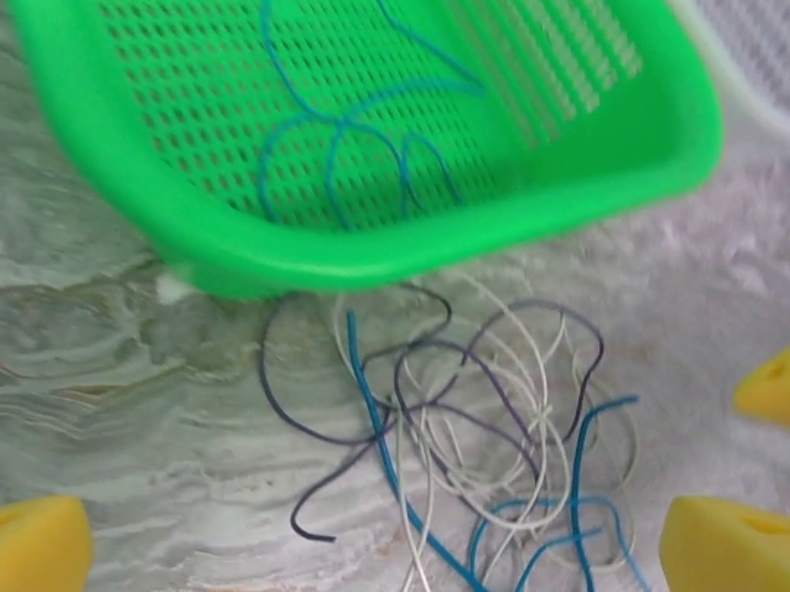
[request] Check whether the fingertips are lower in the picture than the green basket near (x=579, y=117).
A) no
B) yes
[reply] B)
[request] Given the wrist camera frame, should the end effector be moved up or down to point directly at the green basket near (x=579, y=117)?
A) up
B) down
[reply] A)
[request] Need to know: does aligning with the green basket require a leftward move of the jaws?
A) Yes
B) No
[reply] B)
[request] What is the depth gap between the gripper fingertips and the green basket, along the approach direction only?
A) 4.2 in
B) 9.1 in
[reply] B)
